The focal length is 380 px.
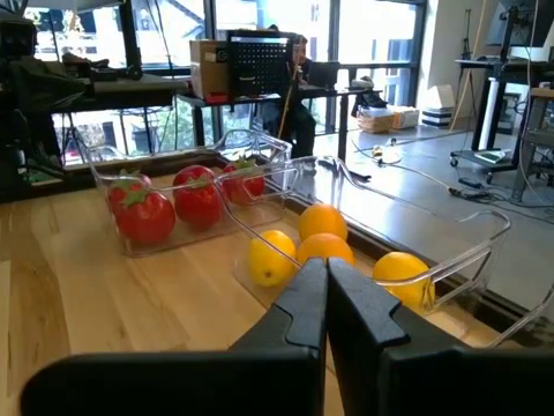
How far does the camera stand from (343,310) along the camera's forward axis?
81 mm

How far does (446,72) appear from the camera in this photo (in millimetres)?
5069

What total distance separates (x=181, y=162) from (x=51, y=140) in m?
0.392

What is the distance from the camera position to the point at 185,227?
0.503 meters

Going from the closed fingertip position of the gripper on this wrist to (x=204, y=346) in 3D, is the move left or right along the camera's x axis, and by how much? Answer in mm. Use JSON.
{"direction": "left", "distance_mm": 78}

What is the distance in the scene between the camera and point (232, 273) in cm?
42.7

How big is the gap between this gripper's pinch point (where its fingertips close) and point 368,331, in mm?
44

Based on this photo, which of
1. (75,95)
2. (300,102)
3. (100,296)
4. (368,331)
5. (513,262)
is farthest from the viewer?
(300,102)

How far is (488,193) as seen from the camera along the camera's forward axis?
118.08 inches

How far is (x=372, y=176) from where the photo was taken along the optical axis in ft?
11.381

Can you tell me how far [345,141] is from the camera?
3.584 meters

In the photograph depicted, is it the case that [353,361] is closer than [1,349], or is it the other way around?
[353,361]

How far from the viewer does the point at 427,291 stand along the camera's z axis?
338 millimetres

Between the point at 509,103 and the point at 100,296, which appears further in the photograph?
the point at 509,103

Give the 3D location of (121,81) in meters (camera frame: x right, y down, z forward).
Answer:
(-0.435, -0.356, 1.071)

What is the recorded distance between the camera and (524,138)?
2801 mm

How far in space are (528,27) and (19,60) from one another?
3247mm

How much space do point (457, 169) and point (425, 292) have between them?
372.2 cm

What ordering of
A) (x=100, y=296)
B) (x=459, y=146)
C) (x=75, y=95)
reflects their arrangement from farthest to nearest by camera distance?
(x=459, y=146), (x=75, y=95), (x=100, y=296)

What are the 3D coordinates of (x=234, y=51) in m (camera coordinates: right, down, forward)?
(-0.269, -1.008, 2.427)

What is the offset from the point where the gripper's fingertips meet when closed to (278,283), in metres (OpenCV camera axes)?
(-0.014, 0.059, 0.279)

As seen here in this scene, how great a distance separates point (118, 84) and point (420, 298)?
0.982 meters

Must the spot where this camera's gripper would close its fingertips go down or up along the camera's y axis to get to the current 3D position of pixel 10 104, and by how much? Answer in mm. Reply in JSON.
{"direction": "up", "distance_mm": 151}

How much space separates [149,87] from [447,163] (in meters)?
3.467

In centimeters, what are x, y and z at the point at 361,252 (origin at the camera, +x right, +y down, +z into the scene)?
(10.5, 5.5, 45.6)

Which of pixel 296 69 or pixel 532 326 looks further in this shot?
pixel 296 69

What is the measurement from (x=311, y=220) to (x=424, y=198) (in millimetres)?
2798
